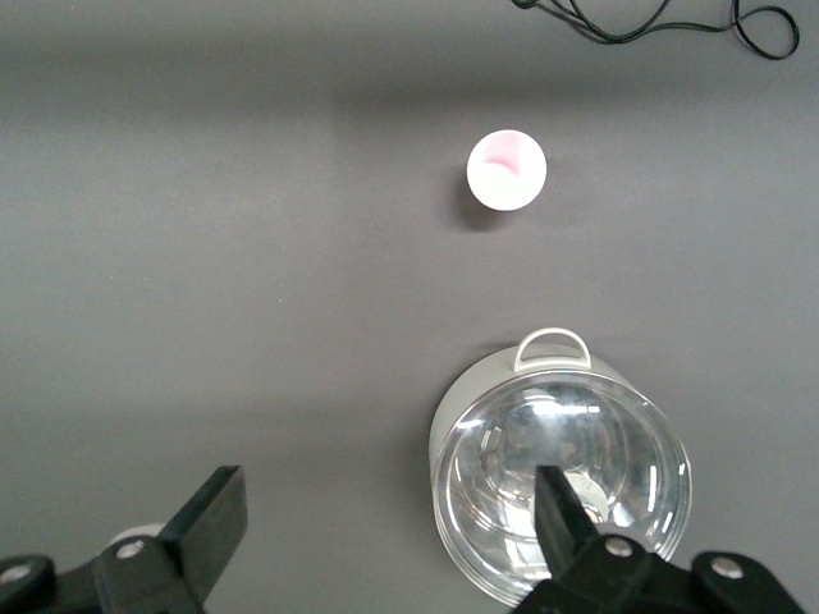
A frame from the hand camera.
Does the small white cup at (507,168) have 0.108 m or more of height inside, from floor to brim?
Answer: No
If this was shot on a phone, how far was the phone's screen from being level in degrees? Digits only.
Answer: 6
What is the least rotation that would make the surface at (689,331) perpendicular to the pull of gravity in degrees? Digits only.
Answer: 0
